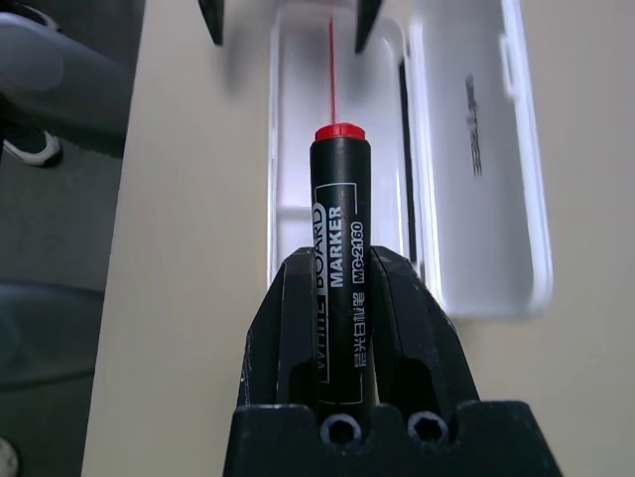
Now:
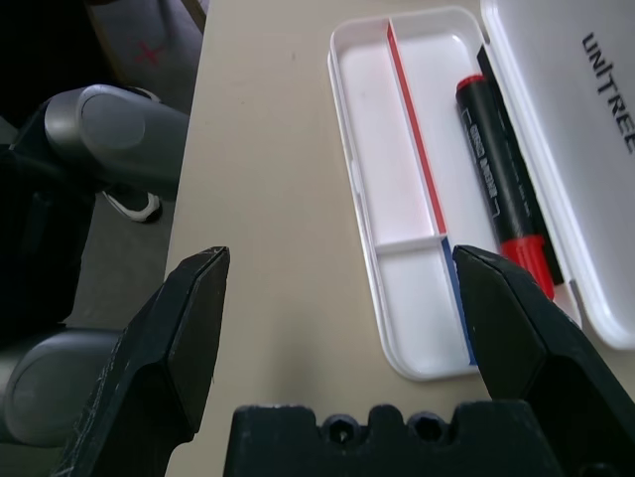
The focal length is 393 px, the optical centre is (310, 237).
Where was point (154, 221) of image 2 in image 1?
[52, 165]
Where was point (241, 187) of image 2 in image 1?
[188, 150]
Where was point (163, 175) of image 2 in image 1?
[86, 122]
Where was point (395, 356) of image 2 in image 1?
hidden
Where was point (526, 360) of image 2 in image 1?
on the gripper
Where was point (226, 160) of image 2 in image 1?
[174, 122]
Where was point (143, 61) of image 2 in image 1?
out of view
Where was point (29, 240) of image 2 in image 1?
out of view
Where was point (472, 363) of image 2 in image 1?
hidden
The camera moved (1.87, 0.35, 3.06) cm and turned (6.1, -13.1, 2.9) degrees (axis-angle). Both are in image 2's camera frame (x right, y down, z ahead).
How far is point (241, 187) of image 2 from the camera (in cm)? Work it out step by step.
In image 1: (188, 150)
Lens distortion: small
With the camera's turn undone = (188, 150) rotated by (-6.1, 13.1, -2.9) degrees = (280, 200)
Disparity in x = 280 - 241 = 39 px
Pixels from centre = 280 - 310 = -30 px
Depth = (focal length * move right - pixels from centre * move ahead) / disparity = (393 * 1.87 - (-30) * 3.06) / 39 = (734.91 - (-91.8)) / 39 = 826.71 / 39 = 21.2 cm
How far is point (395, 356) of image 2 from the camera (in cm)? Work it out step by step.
In image 1: hidden, so can't triangulate
Depth by eye ≈ 17.8 cm
